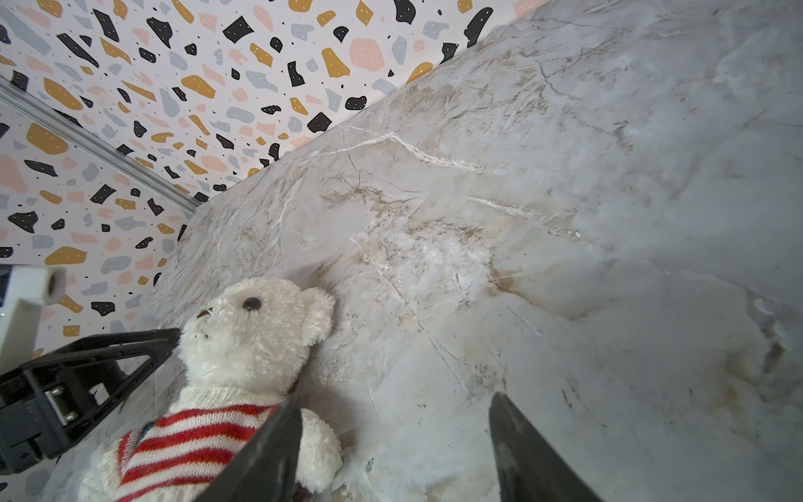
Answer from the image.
What's the fingertip-to-target distance if the target is the teddy bear in meters? Roughly is fine. -> 0.21 m
The gripper needs to line up with the red-and-white striped sweater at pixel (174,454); what side-to-side move does that take in meters? Roughly is fine. -> Left: 0.15 m
What is the vertical displacement of the red-and-white striped sweater from the gripper axis in the gripper's frame in meters? Roughly is fine. -> Down: 0.12 m
